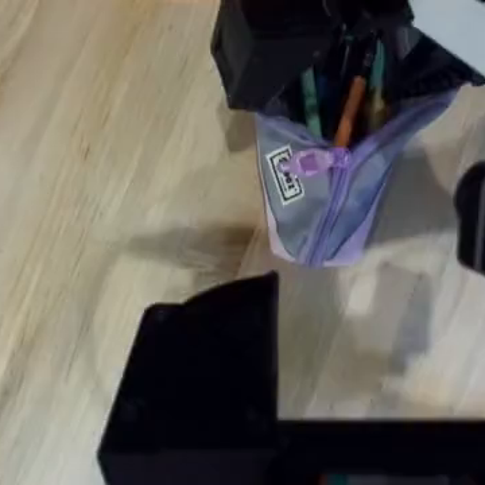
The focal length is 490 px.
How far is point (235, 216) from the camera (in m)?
0.394
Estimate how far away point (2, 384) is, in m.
0.376
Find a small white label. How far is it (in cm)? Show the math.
Location: (291, 190)
Edges: (277, 150), (295, 200)
Size in the image = √((295 − 277)² + (200 − 150)²) = 53 px
Physical size ≈ 3.7 cm
Distance = focal length × physical size / size in the image = 490 × 3.7 / 53 = 34.2 cm
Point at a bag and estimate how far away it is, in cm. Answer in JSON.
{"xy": [325, 181], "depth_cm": 33.2}
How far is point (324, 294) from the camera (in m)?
0.394
